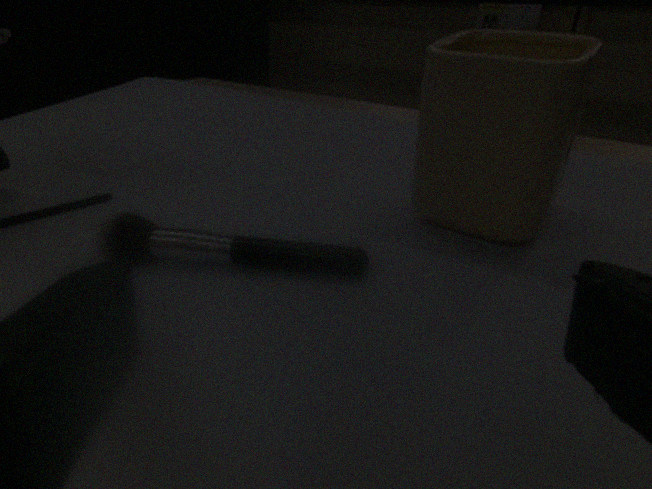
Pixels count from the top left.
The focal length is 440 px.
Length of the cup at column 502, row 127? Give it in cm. 13.2 centimeters.
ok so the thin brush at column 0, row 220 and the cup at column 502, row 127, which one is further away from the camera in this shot The thin brush.
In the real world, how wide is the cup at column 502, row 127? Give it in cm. 8.4 centimeters.
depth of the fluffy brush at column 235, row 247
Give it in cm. 25.9 centimeters.
